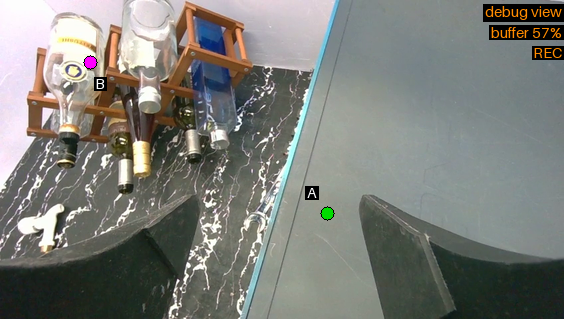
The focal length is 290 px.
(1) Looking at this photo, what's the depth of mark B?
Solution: 51.9 cm
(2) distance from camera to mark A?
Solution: 25.1 cm
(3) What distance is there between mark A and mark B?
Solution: 52.4 cm
